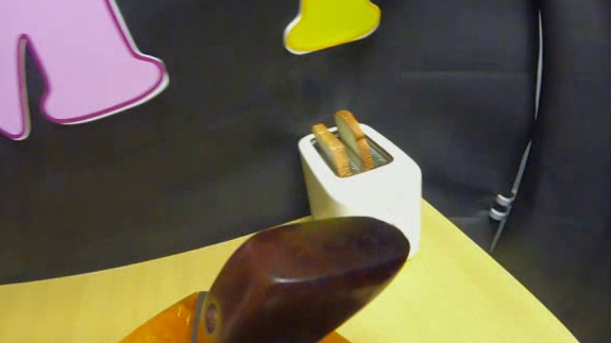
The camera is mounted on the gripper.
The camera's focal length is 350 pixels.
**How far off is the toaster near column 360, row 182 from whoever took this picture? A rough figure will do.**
43 cm

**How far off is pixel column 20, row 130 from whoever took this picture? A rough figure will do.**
31 cm

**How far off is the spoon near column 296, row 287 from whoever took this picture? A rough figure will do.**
6 cm

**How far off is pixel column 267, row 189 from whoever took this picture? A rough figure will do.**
56 cm

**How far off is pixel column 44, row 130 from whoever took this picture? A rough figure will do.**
33 cm

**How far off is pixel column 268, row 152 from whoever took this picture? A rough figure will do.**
52 cm

